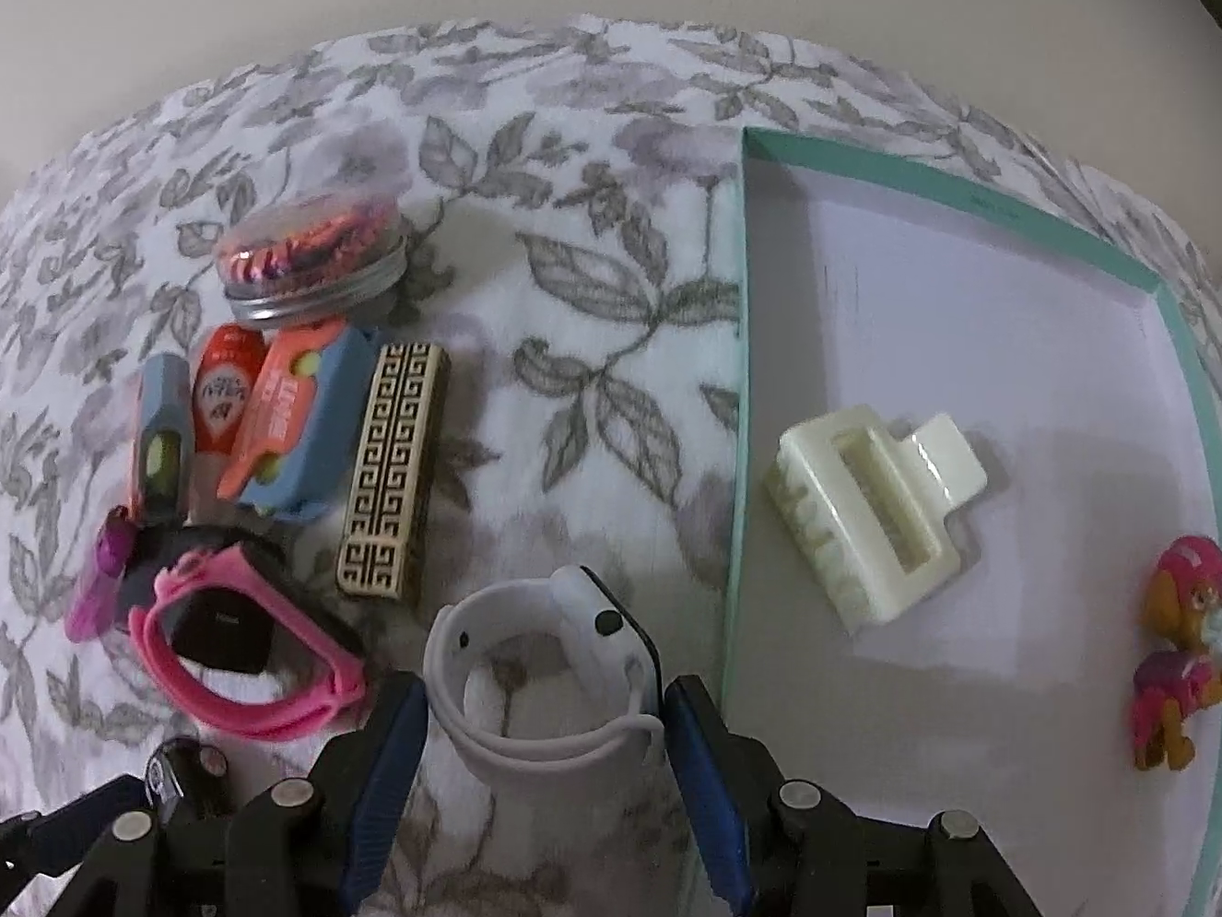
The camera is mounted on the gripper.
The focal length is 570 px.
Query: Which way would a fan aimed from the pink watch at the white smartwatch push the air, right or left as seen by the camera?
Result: right
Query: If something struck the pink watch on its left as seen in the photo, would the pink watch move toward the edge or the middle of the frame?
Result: the middle
